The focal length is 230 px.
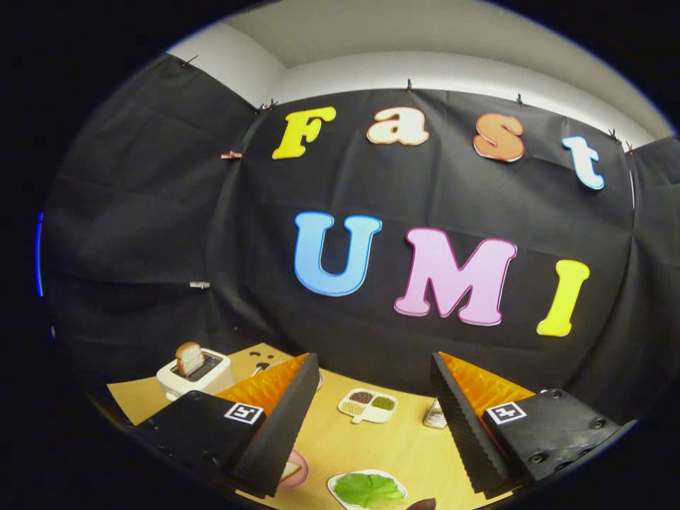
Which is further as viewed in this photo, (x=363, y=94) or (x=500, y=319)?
(x=363, y=94)

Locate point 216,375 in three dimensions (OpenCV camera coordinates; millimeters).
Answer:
(-306, 307, 414)

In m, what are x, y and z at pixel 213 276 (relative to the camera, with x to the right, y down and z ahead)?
(-0.622, 0.110, 1.008)

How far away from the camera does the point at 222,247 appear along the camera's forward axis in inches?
40.17

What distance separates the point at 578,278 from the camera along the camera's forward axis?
44.1 cm

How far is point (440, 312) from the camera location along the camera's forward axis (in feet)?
2.063

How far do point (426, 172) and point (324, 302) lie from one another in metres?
0.613

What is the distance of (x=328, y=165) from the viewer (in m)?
0.823

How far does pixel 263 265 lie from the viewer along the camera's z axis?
0.937 m

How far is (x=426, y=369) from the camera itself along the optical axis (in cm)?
63.5

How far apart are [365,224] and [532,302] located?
0.609 metres

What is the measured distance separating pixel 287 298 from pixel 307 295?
0.100m

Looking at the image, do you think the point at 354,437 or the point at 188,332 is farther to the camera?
the point at 188,332

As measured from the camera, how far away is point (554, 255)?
19.13 inches

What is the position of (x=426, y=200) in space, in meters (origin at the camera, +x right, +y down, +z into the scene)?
(0.260, -0.196, 0.666)

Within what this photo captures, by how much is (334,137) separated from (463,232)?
0.652 metres

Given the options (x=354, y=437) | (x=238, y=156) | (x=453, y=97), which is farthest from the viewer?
(x=238, y=156)

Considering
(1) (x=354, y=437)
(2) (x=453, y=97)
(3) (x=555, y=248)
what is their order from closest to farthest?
(1) (x=354, y=437)
(3) (x=555, y=248)
(2) (x=453, y=97)

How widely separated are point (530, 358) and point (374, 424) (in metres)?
0.556

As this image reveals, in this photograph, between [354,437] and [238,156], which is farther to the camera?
[238,156]

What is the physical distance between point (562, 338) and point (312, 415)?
33.20 inches

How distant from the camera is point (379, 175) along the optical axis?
73.7 cm

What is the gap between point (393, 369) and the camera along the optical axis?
2.243 feet
